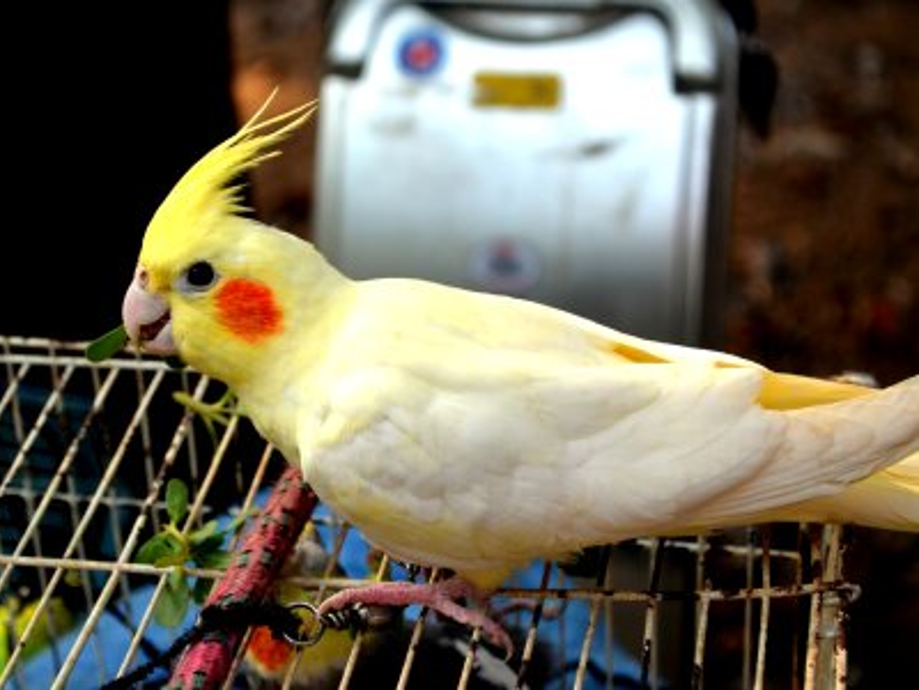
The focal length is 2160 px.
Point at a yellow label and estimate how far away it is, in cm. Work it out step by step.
Pixel: (518, 90)
Edges: (476, 88), (559, 90)
Span in the image = sqrt((559 - 476)^2 + (90 - 88)^2) = 83 px
Physical span: about 5.0 cm
Distance from the camera = focal length * physical span / span in the image = 2160 * 5.0 / 83 = 130.1 cm
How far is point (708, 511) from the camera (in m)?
0.797
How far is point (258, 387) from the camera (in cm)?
83.7
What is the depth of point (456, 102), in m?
1.309
